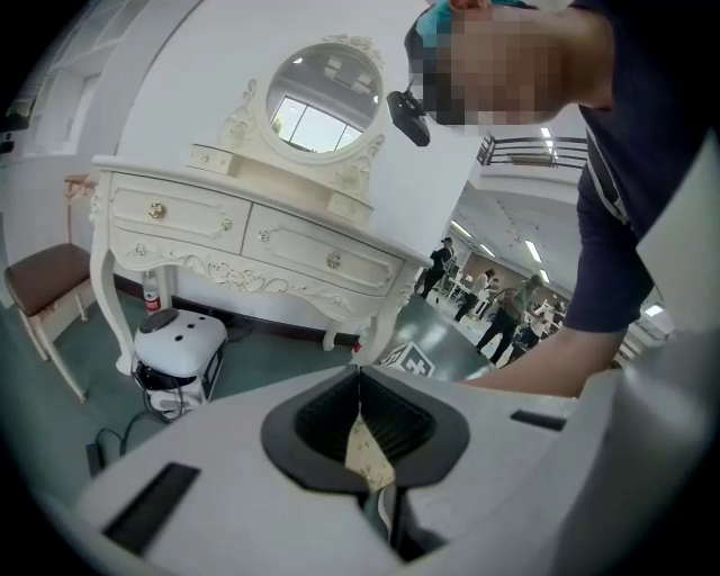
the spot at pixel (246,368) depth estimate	66 cm.
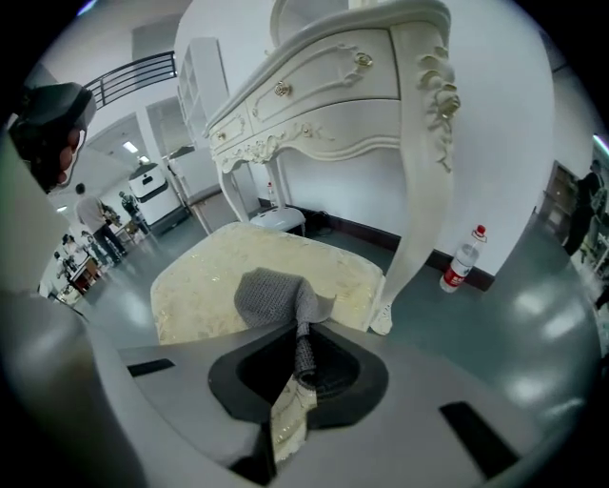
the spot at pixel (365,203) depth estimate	71 cm.
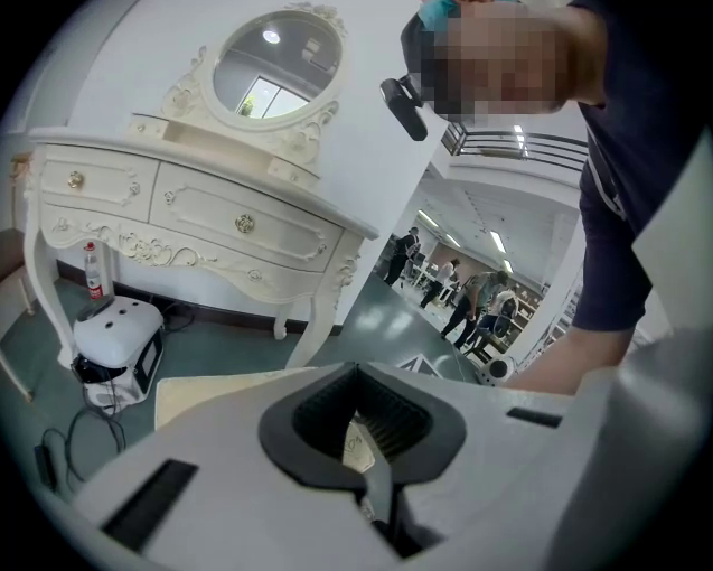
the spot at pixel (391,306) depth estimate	239 cm.
